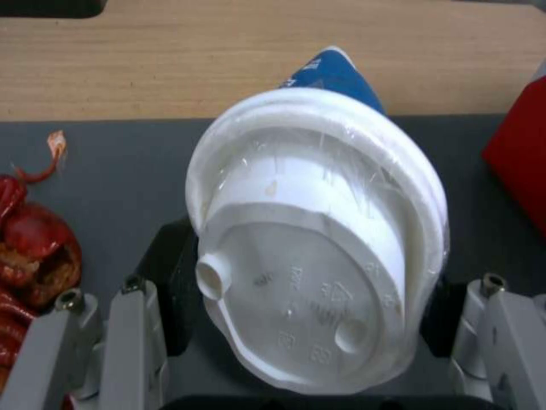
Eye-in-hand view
### how far away is point <123, 211> from the camera in this shot
Use cm. A rough figure will do.
16 centimetres.

### depth from camera for point <479, 192>
Use cm. A rough figure will do.
20 centimetres.

### Range to point <61, 246>, in cm? A rough figure will do.
13 centimetres.

### 20 centimetres — is point <100, 265> closer than that to the camera? Return a boolean.
True

### Any idea how far point <477, 72> is from point <479, 192>, in cm? A rough figure will do.
17 centimetres.

### Depth check: is point <22, 229> in front of point <477, 72> from the camera's point of view? Return a boolean.
True

### What distance separates point <5, 220> from the camera, in cm? A rough figure will do.
12 centimetres.

### Report the point-to-point distance between point <123, 211> and point <5, 220>. Use cm. A rough figure will do.
5 centimetres.

